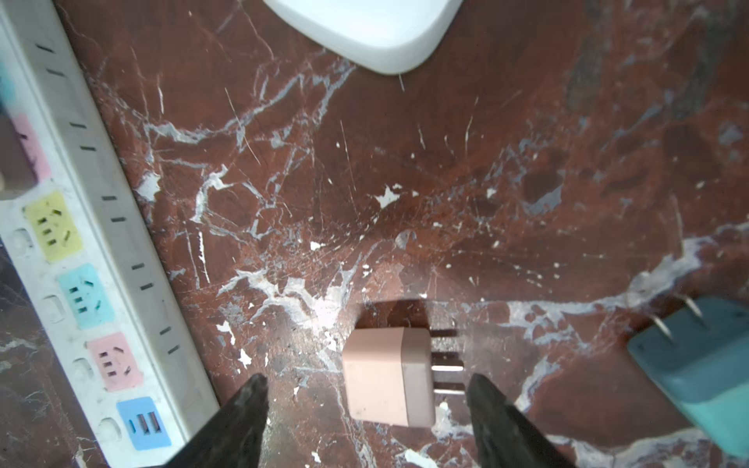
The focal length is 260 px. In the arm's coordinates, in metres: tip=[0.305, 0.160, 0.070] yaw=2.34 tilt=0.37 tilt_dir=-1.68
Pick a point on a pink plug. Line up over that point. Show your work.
Pink plug: at (389, 376)
Spot straight below the gripper: (387, 307)
Error right in the image ≈ 0.006 m
Error up in the image ≈ -0.020 m
Image right, in the arm's axes = (cos(yaw), sin(yaw)) = (cos(2.34), sin(2.34)) = (-0.696, 0.718)
Image up, in the arm's axes = (-sin(yaw), cos(yaw)) = (-0.718, -0.696)
Move = error right × image right + error up × image up = 0.006 × (-0.696, 0.718) + (-0.020) × (-0.718, -0.696) = (0.010, 0.018) m
Target = tip + move = (0.305, 0.160) + (0.010, 0.018) = (0.315, 0.178) m
Distance to move = √(0.010² + 0.018²) = 0.021 m
Already lined up (within 0.02 m)? 0.021 ≥ 0.02, so no
